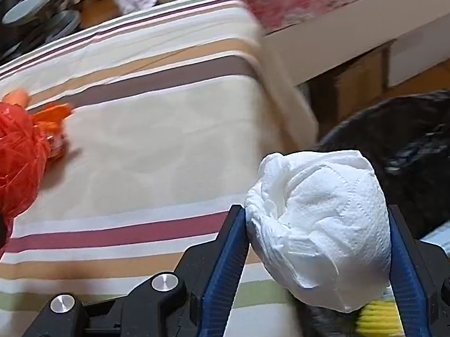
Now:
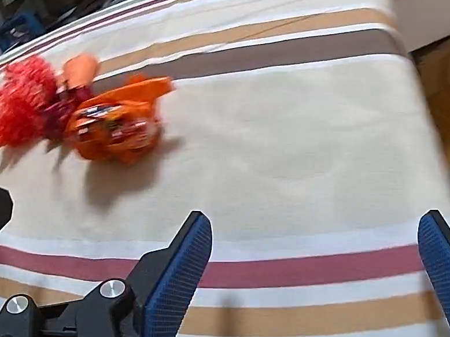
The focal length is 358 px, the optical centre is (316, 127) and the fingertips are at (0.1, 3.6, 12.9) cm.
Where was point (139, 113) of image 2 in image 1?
[48, 130]
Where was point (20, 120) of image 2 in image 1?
out of view
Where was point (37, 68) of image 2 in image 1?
out of view
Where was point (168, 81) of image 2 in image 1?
[70, 106]
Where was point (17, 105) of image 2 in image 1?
out of view
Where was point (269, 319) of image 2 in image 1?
[119, 267]
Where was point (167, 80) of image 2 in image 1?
[69, 105]
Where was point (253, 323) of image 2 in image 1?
[109, 270]
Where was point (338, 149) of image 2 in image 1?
[182, 149]
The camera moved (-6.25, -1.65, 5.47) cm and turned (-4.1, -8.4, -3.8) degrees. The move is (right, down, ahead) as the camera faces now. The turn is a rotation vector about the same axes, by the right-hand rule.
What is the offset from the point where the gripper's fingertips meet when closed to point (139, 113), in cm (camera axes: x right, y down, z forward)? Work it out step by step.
Same point in image 1: (48, 130)
Lens distortion: too large to triangulate
Estimated depth ≈ 15.9 cm
Right of the camera ≈ -8.6 cm
Down from the camera ≈ -0.7 cm
Offset = (right, down, depth) - fingertips = (-8.6, -0.7, 15.9) - (0.1, 3.6, 12.9) = (-8.7, -4.3, 3.0) cm
Between the fingers? no
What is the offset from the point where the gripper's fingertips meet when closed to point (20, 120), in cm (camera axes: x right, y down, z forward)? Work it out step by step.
Same point in image 1: out of view, so can't triangulate
Estimated depth ≈ 19.4 cm
Right of the camera ≈ -21.6 cm
Down from the camera ≈ -0.5 cm
Offset = (right, down, depth) - fingertips = (-21.6, -0.5, 19.4) - (0.1, 3.6, 12.9) = (-21.7, -4.1, 6.5) cm
Between the fingers? no
